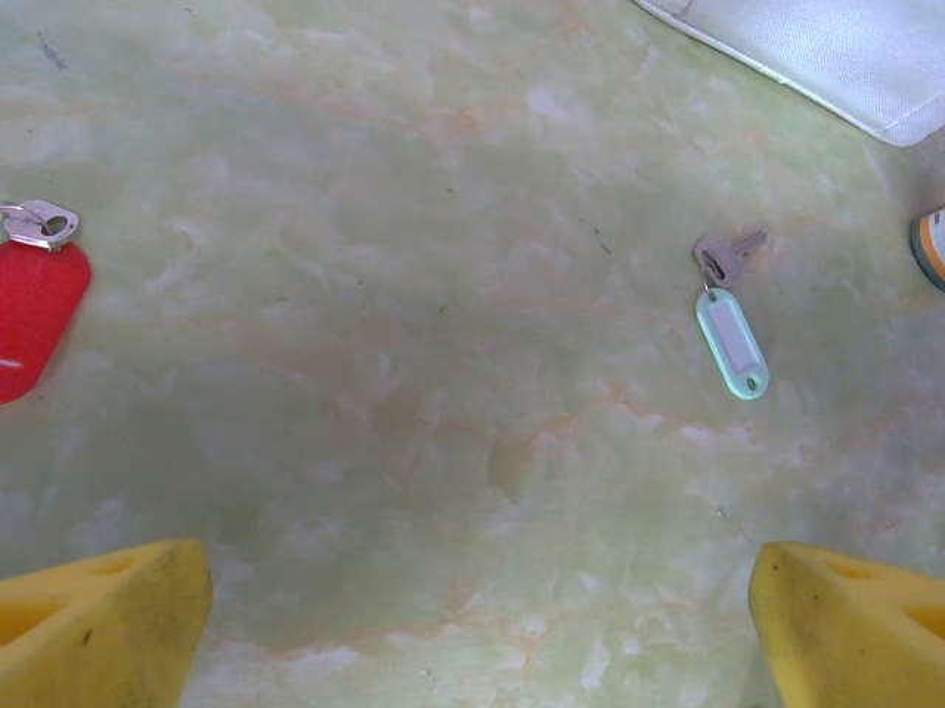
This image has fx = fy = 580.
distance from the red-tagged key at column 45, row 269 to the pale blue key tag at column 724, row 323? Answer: 0.234 meters
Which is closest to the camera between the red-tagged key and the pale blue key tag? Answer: the red-tagged key
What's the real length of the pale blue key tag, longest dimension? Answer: 0.050 meters
